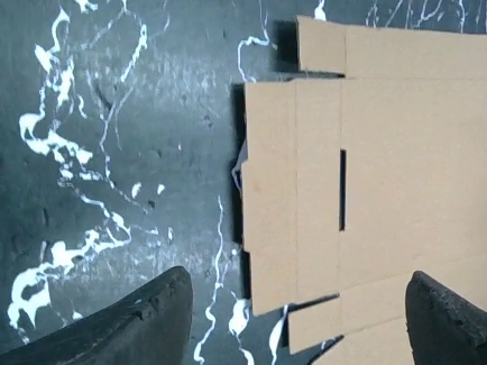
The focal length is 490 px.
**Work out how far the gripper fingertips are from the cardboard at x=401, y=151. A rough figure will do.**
182 mm

